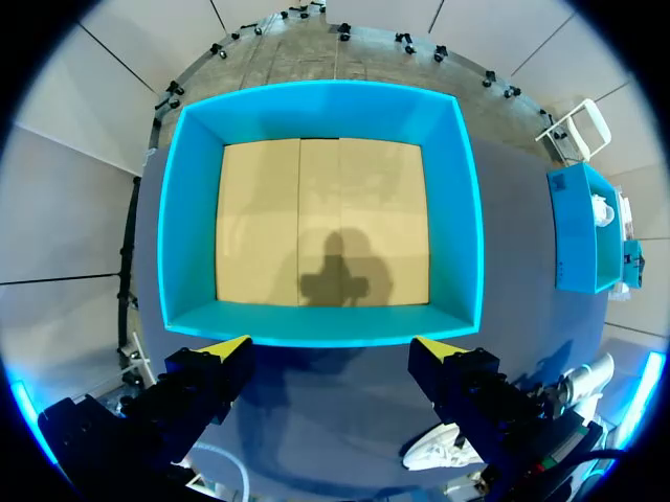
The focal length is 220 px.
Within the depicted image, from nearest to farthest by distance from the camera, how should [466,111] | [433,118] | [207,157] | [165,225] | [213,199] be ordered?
[165,225] < [433,118] < [207,157] < [213,199] < [466,111]

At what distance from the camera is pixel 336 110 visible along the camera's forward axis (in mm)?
259

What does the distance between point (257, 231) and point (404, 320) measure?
0.838ft

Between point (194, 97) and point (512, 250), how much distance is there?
1.912m

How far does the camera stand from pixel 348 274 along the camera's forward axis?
13.34 inches

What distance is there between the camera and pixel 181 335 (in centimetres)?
34.0

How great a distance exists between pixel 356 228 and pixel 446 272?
0.493 feet

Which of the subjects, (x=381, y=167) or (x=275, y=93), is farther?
(x=381, y=167)

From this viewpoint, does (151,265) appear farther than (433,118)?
Yes

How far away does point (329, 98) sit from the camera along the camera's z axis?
23.3 cm

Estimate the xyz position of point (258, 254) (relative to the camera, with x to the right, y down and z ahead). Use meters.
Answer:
(-0.120, -0.002, 0.339)

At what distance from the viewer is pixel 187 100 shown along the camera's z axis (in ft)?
3.442

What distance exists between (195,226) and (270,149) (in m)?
0.180

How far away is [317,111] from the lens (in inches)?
10.32

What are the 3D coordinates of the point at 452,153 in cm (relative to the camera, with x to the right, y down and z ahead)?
(15.6, -13.5, 23.7)

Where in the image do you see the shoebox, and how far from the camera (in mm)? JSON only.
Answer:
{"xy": [188, 209], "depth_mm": 258}

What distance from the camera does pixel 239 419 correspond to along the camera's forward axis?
343 millimetres

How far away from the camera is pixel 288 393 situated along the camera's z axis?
1.126 feet
